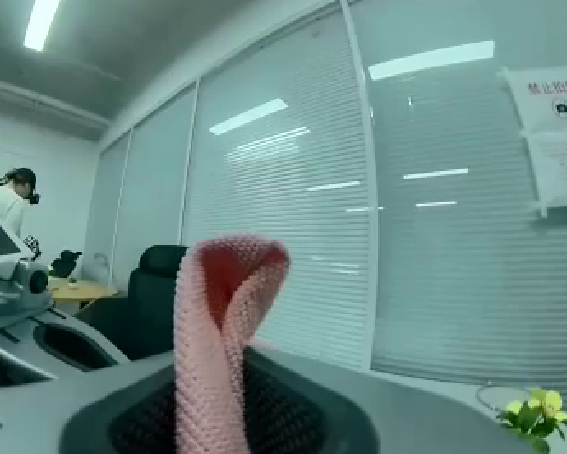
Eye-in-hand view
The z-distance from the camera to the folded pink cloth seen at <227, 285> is 10 centimeters.
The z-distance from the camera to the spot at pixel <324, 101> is 99 centimeters.
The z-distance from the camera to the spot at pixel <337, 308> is 87 centimeters.
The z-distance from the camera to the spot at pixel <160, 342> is 104 centimeters.
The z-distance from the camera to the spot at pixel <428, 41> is 78 centimeters.
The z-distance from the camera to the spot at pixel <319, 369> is 8 centimeters.
